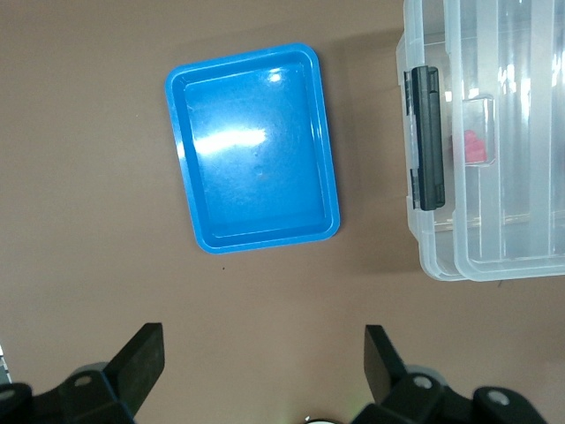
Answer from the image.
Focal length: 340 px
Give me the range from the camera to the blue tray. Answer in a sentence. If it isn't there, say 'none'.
The distance between the lens and the blue tray is 614 mm.
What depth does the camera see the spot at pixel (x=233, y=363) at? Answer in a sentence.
The spot at pixel (x=233, y=363) sits 702 mm from the camera.
